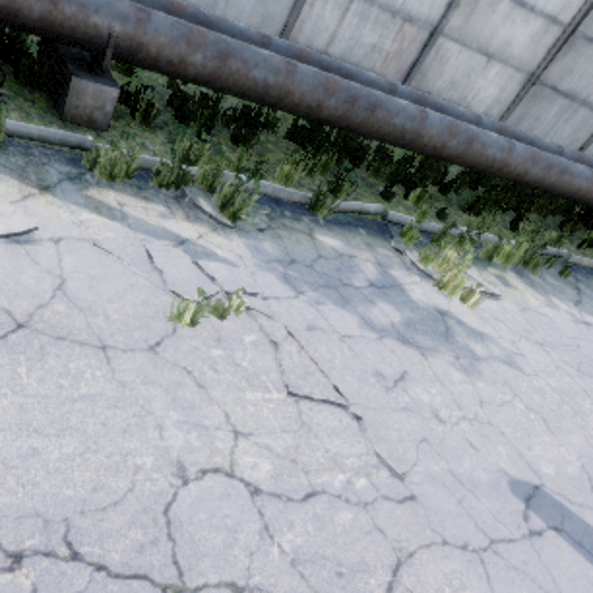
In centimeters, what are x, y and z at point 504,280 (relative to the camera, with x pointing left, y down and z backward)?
(-293, -12, -1009)

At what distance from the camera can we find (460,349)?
290 inches

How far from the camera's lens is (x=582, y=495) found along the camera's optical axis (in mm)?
6088

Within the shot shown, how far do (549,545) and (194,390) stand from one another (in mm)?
3121

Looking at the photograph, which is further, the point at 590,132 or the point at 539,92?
the point at 590,132

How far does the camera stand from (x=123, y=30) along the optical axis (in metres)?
6.95

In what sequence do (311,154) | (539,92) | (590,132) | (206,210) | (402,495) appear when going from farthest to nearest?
(590,132), (539,92), (311,154), (206,210), (402,495)

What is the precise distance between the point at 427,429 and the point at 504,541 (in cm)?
114

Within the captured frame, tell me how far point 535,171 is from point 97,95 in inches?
295

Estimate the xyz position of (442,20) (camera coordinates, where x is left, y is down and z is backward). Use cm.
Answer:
(-234, -463, -1268)

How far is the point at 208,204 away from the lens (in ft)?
23.3

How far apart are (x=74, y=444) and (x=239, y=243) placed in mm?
3694

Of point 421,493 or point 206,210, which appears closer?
point 421,493

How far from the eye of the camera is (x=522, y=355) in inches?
318

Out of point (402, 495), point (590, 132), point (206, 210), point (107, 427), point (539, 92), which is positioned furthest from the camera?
point (590, 132)

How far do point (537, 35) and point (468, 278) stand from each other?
6.93m

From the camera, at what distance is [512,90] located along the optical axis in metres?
14.7

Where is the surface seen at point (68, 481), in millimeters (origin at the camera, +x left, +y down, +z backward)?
(1303, 1057, -3277)

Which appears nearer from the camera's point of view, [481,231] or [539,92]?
[481,231]

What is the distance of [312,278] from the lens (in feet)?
23.1

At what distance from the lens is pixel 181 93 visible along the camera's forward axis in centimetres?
927

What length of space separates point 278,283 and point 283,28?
20.7ft

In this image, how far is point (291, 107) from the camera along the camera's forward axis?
862 centimetres
